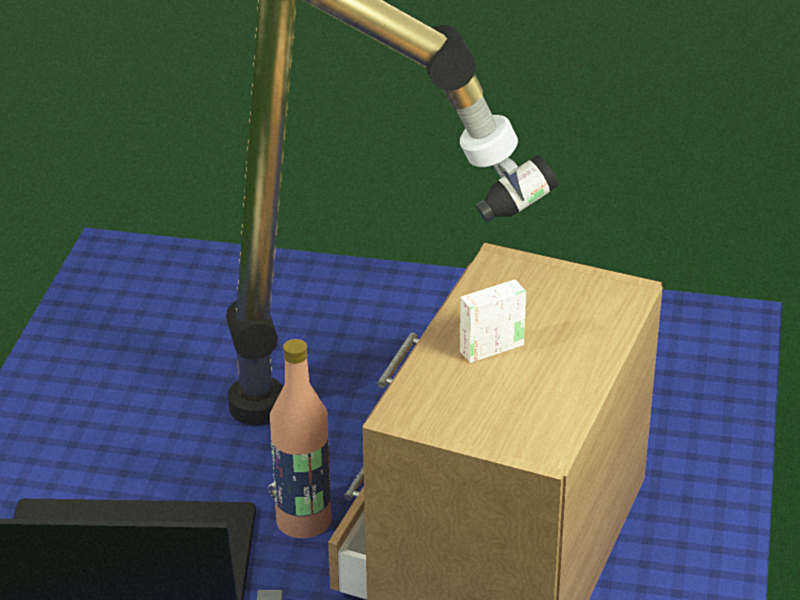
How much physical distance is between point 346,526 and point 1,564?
1.435 ft

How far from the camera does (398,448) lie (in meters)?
2.205

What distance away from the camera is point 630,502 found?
8.429 ft

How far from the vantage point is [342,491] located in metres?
2.614

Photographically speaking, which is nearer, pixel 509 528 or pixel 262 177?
pixel 509 528

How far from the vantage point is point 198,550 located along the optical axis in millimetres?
2288

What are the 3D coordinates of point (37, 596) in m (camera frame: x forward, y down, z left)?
(2.372, 0.378, 0.462)

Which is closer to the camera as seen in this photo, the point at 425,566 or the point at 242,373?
the point at 425,566

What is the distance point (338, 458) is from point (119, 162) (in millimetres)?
2085

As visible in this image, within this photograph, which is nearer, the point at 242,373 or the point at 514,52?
the point at 242,373

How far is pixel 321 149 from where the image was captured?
4.626 meters

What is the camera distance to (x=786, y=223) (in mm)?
4346

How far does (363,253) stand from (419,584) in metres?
1.993

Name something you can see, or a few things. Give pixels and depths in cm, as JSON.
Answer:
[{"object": "box", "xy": [492, 321], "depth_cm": 228.7}, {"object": "laptop", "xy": [125, 550], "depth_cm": 229.3}]

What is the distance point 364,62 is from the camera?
4.982 meters

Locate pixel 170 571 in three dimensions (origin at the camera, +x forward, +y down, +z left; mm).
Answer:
(2323, 339, 286)

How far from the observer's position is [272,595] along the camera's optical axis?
7.939ft

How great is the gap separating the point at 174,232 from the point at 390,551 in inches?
84.26
